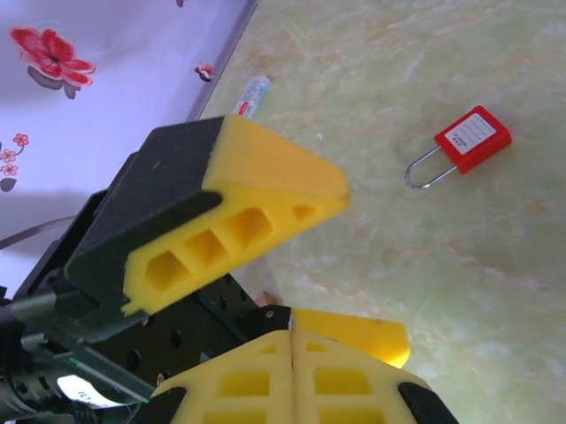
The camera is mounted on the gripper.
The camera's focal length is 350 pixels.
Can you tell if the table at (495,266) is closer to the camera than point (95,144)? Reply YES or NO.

YES

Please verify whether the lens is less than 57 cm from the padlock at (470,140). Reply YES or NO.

YES

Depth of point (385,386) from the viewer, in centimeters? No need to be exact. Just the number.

6

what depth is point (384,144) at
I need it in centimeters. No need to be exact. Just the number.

36

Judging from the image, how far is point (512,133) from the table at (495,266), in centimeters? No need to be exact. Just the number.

11

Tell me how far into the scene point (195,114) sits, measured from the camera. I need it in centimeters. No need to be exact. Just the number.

74

